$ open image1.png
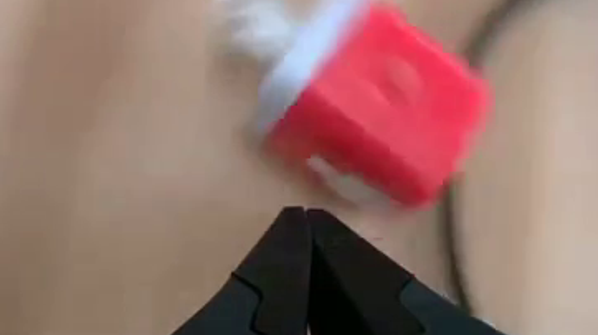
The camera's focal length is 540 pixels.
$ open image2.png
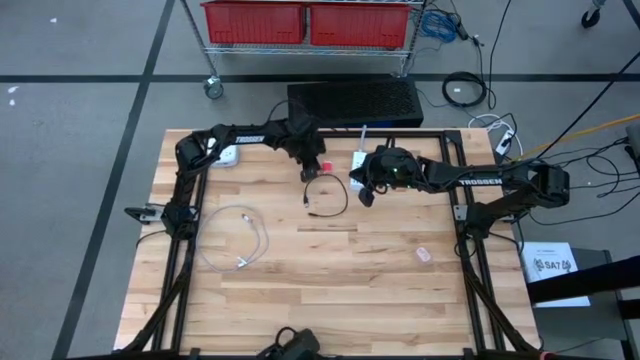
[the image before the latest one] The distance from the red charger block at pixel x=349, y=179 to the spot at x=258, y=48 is 1.4 in.
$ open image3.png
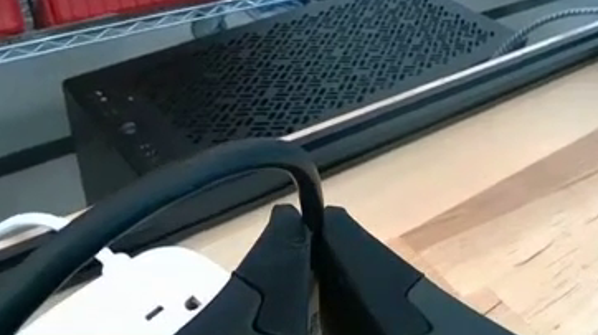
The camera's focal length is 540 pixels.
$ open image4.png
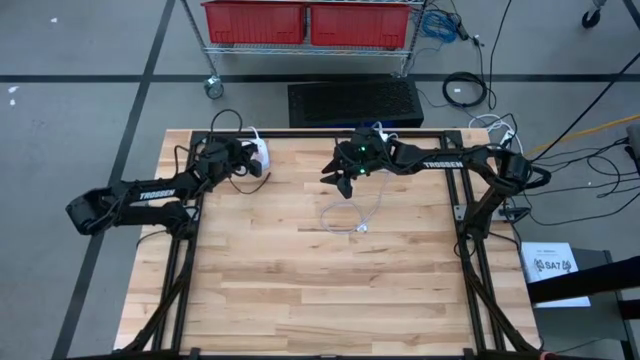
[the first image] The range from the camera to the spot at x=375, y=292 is 2.8 in.
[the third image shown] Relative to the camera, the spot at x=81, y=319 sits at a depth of 7.2 in.
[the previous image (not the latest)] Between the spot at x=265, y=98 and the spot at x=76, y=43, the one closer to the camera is the spot at x=265, y=98.
